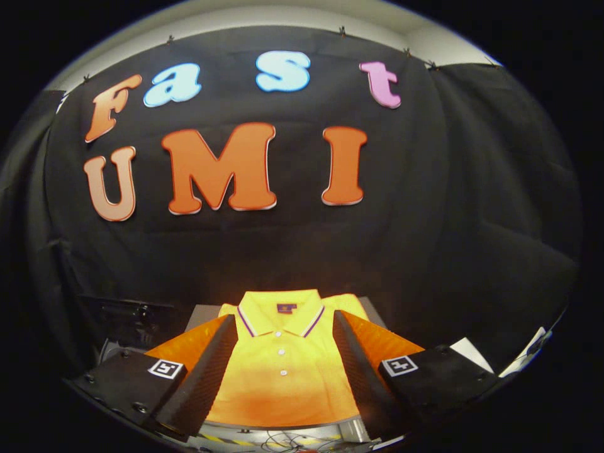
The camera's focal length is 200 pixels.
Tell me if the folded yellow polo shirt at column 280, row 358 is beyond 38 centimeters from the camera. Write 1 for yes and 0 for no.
0
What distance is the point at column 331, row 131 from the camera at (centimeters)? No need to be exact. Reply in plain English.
The point at column 331, row 131 has a depth from the camera of 65 centimeters.
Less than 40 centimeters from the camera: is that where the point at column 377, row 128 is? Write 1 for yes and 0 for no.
0
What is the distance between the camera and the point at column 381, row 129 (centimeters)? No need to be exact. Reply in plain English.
In this image, the depth of the point at column 381, row 129 is roughly 68 centimeters.
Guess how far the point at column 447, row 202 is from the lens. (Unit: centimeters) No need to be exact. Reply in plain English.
From the viewpoint of this photo, the point at column 447, row 202 is 82 centimeters away.
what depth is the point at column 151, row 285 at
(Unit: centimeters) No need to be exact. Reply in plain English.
The estimated depth of the point at column 151, row 285 from the camera is 68 centimeters.
